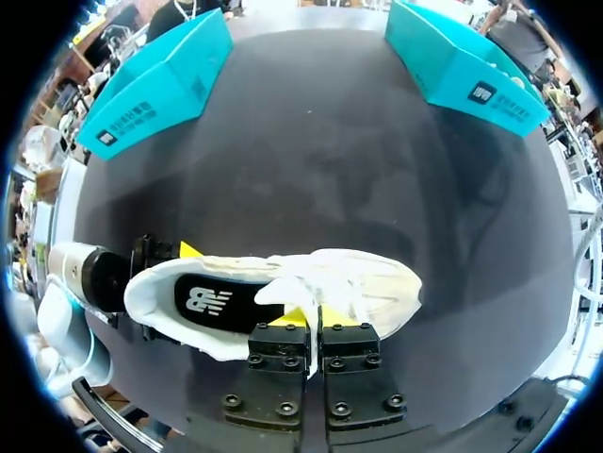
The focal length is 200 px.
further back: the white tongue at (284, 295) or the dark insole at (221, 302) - the dark insole
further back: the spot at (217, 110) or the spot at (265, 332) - the spot at (217, 110)
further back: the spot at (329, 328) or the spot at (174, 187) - the spot at (174, 187)
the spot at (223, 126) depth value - 10.4 inches
